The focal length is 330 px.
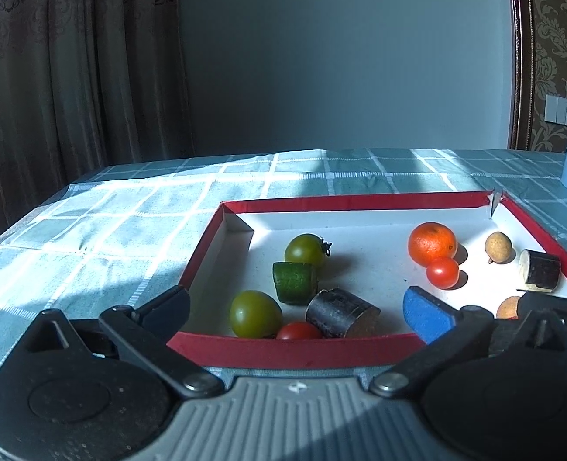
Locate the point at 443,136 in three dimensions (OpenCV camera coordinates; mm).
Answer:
(560, -322, 1009)

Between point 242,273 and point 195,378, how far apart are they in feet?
0.719

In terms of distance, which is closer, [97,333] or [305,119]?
[97,333]

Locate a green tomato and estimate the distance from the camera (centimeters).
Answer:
(305, 249), 25.9 centimeters

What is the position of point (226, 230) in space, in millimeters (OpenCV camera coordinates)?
(-61, 0, 342)

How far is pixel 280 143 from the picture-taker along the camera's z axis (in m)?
1.214

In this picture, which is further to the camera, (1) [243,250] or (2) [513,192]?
(2) [513,192]

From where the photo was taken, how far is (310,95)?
1093 mm

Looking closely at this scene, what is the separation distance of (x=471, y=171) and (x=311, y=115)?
0.757 meters

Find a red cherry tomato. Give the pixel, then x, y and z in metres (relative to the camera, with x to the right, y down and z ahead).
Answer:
[442, 272], at (0.126, 0.035, 0.236)

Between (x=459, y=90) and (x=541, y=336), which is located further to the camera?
(x=459, y=90)

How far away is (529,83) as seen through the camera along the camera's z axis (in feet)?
2.372

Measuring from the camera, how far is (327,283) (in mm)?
263

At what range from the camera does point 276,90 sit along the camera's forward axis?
1.120m

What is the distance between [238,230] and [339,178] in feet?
0.653

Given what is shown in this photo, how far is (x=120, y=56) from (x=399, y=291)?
1012 millimetres

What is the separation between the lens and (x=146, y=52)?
981 mm

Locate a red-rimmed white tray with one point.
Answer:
(297,354)

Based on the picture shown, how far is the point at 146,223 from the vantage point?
1.252ft

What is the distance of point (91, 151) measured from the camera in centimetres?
79.2
